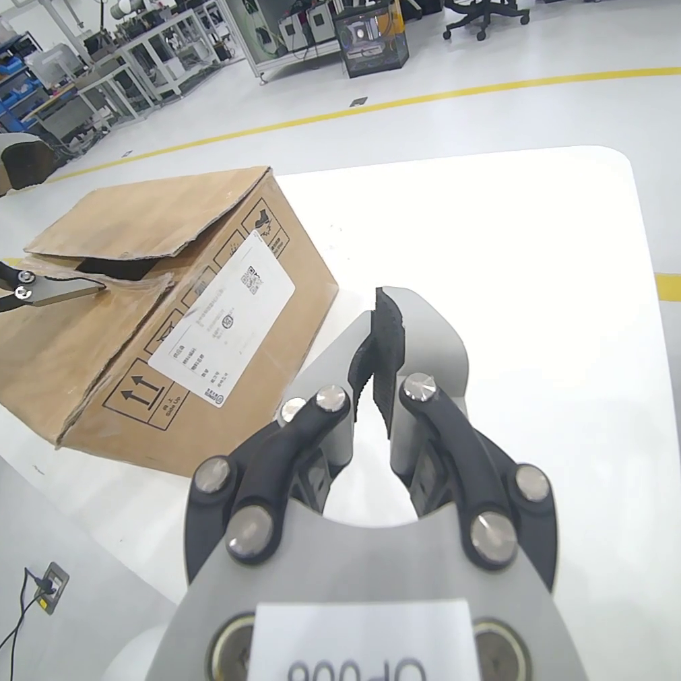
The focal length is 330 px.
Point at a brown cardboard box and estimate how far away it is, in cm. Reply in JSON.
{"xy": [69, 366], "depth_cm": 19.9}
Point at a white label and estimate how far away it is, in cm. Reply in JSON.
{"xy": [207, 351], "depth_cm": 24.3}
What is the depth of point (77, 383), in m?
0.19
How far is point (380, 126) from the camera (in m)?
1.89
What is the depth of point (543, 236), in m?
0.34
